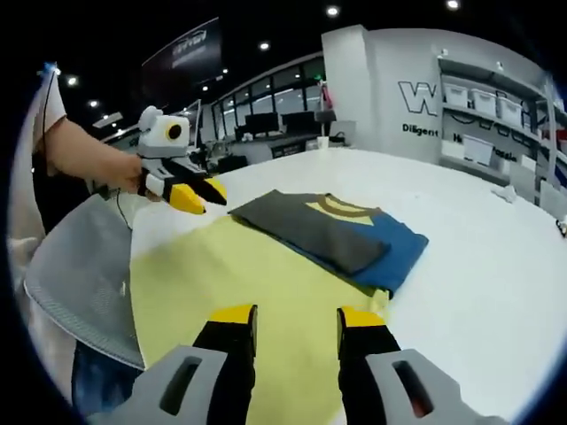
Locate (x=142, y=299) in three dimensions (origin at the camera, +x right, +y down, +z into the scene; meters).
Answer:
(-0.217, 0.111, 0.185)

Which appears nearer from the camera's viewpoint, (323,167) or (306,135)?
(323,167)

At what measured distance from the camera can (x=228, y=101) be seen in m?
5.147

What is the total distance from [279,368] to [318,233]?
0.683ft

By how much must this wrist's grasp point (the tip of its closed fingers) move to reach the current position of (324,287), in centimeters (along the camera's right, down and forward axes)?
(2.4, 1.9, 7.4)

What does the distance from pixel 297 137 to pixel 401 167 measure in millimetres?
2054

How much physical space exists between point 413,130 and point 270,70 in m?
3.630

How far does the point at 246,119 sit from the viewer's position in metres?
2.586

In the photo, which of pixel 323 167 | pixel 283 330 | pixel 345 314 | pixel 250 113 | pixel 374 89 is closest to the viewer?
pixel 345 314

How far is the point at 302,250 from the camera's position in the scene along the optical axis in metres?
0.265

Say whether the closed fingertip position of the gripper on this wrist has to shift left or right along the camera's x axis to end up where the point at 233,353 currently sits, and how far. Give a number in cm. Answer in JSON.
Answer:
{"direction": "left", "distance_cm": 3.6}

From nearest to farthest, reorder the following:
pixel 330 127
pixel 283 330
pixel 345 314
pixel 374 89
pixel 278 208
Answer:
1. pixel 345 314
2. pixel 283 330
3. pixel 278 208
4. pixel 374 89
5. pixel 330 127

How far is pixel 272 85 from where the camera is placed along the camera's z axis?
12.399ft

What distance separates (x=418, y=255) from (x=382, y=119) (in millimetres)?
2696

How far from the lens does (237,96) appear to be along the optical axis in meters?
4.744

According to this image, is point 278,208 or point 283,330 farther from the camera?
point 278,208

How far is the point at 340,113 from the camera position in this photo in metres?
2.352

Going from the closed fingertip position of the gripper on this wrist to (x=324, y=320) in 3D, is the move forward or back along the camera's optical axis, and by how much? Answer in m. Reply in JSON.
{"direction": "forward", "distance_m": 0.037}

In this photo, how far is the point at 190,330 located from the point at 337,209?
321mm

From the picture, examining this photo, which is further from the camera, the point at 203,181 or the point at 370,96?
the point at 370,96

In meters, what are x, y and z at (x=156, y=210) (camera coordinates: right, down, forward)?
(-0.440, -0.038, 0.483)

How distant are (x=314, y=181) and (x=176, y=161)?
39.1 cm

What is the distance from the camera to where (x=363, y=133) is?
2265 millimetres

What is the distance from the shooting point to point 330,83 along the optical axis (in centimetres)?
222.2

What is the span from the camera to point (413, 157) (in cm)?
209.7

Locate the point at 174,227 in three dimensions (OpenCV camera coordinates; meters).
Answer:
(-0.273, 0.013, 0.365)

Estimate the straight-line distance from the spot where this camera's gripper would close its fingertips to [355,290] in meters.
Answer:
0.089
